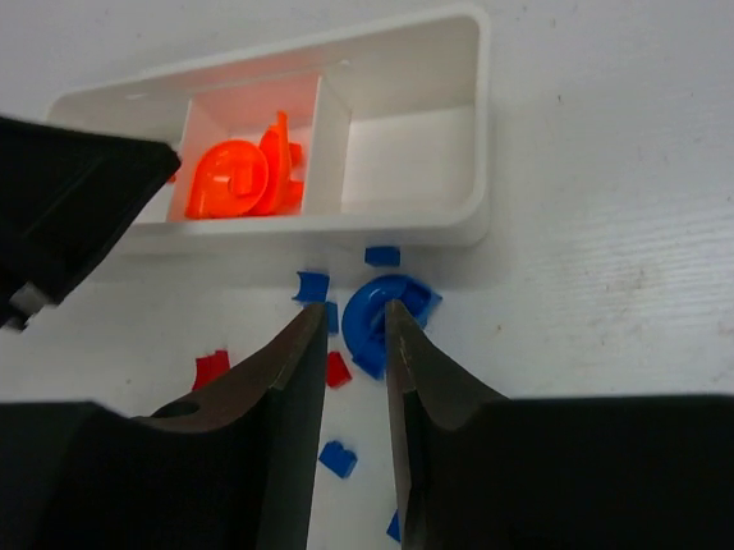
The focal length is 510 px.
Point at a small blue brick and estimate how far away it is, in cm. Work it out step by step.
Location: (335, 457)
Opposite edges: (324, 448), (352, 468)
Size in the image = √((352 − 324)² + (468 − 448)²) = 34 px
Actual size ≈ 1.7 cm
Distance = focal length × actual size / size in the image = 510 × 1.7 / 34 = 25.5 cm
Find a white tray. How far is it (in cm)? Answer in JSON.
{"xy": [384, 99], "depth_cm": 27.1}
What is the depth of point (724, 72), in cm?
22.1
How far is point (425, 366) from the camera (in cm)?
9.3
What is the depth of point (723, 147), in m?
0.213
